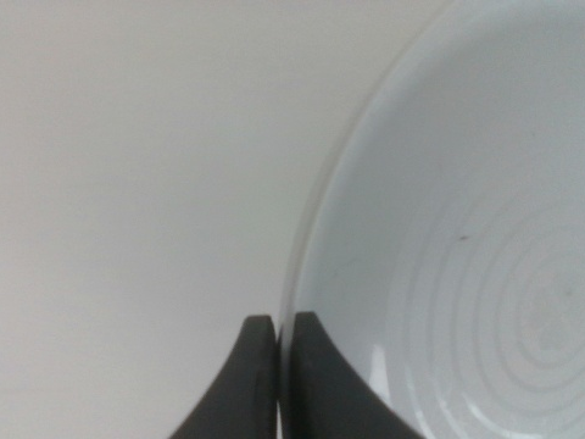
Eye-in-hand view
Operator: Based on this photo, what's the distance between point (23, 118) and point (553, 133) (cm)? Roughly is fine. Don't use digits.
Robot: seventeen centimetres
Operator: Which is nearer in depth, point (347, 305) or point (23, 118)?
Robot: point (347, 305)
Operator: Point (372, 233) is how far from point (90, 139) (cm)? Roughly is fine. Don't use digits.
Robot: twelve centimetres
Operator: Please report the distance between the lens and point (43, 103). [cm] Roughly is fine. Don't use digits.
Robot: nineteen centimetres
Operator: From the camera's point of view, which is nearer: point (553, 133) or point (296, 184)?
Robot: point (553, 133)
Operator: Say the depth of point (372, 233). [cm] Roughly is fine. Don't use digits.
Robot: twelve centimetres
